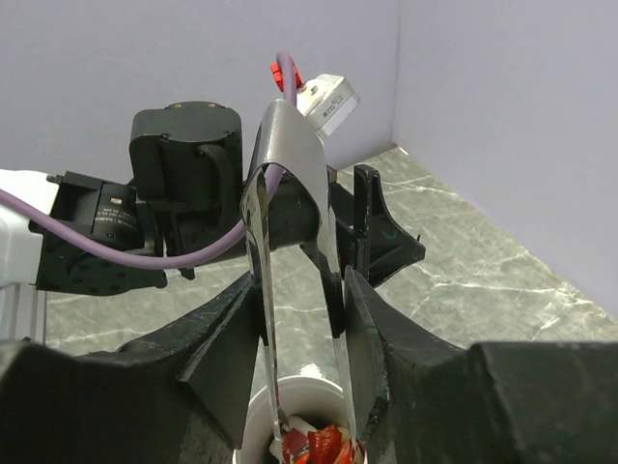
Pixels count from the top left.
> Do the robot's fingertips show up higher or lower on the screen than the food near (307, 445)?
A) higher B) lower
A) higher
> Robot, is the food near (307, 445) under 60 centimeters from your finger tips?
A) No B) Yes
B) Yes
